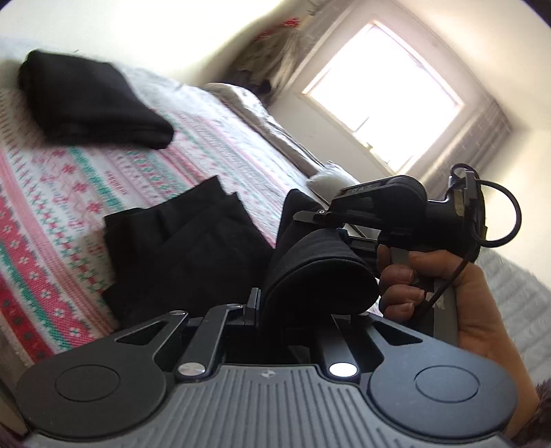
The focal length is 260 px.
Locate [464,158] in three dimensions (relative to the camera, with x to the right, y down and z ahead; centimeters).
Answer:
(194.2, -76.9, 192.0)

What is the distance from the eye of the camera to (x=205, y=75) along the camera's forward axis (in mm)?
1822

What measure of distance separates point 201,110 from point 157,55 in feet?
3.473

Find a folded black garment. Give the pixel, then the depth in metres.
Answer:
(90, 100), 0.208 metres

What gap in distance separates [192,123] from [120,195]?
38.9 centimetres

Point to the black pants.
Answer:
[320, 275]

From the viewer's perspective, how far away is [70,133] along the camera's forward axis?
19.8cm

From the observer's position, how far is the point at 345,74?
213.5 cm

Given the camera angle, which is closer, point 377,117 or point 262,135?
point 262,135

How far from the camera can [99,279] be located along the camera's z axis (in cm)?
15.6

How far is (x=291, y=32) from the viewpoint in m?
1.773

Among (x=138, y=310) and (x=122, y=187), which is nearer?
(x=138, y=310)

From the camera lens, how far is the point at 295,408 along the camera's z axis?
1.84 inches

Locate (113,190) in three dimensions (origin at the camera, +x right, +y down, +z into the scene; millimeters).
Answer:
(-159, -46, 227)

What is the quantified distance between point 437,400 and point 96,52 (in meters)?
1.563

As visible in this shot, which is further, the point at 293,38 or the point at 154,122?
the point at 293,38

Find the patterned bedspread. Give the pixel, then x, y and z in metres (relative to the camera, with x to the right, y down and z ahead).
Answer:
(69,192), at (-0.182, -0.039, 0.181)

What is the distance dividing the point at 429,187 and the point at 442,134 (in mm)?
595

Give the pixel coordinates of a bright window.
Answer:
[385,92]

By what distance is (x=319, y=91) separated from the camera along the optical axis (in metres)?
2.251

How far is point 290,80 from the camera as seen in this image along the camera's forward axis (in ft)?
6.941
